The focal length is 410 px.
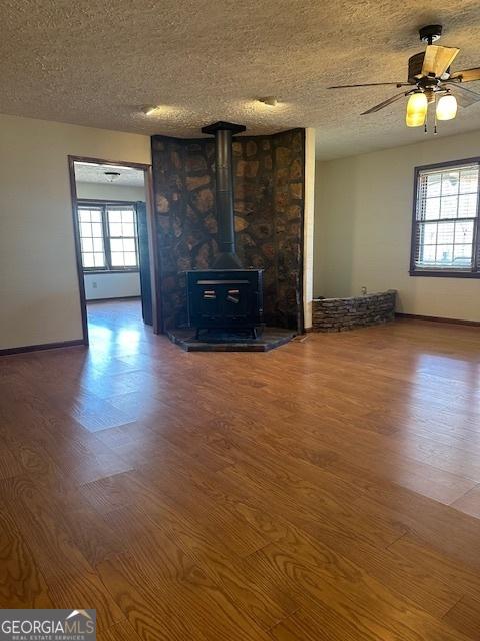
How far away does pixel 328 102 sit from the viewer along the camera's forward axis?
4.25 m

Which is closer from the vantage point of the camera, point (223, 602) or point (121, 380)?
point (223, 602)

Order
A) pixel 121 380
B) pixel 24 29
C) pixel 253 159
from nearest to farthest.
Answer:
pixel 24 29 → pixel 121 380 → pixel 253 159

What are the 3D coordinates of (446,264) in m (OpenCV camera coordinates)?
(3.01, -0.81, 6.03)

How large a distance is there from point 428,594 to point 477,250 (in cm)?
534

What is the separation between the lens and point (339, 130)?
5387mm

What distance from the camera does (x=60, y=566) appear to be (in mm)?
1517

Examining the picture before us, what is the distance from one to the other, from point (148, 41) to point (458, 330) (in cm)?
500

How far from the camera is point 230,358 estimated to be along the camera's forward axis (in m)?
4.45

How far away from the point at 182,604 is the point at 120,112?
175 inches

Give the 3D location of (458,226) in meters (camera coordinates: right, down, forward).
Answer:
(3.08, -1.32, 5.84)

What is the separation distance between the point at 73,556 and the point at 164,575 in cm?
38

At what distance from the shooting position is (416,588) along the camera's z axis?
139cm

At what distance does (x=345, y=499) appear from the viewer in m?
1.89

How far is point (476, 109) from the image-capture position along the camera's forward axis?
179 inches

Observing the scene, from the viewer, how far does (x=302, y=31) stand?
111 inches

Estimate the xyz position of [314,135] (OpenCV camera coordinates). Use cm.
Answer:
(97, -239, 536)

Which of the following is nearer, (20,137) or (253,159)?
(20,137)

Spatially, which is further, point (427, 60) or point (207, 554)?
point (427, 60)

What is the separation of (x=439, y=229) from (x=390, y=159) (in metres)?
1.38

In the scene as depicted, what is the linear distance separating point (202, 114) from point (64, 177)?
1766mm

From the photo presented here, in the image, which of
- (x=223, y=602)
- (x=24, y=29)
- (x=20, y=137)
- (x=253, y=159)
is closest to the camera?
(x=223, y=602)

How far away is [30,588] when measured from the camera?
1414 millimetres
